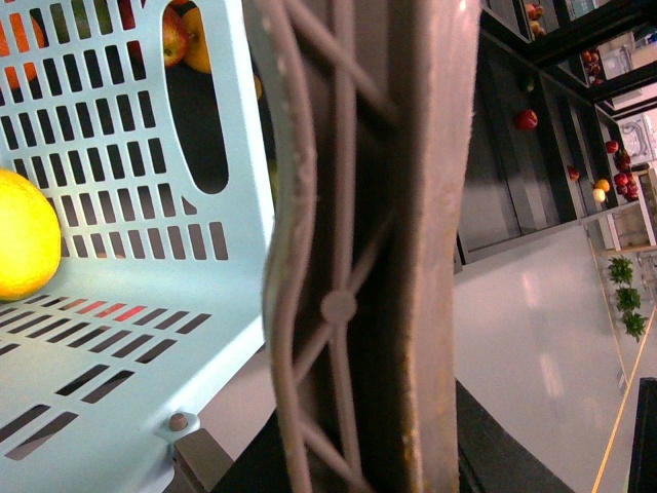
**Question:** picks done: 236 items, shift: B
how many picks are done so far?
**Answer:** 236 items

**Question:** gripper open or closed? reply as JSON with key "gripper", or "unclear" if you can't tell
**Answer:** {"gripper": "unclear"}

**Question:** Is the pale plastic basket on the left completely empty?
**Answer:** No, there's a yellow item inside it.

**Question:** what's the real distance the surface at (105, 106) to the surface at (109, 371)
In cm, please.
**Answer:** 16.1 cm.

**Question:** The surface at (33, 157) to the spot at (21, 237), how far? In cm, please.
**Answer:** 6.1 cm.

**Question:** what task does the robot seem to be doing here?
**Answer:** It looks like picking produce from store displays into a plastic basket.

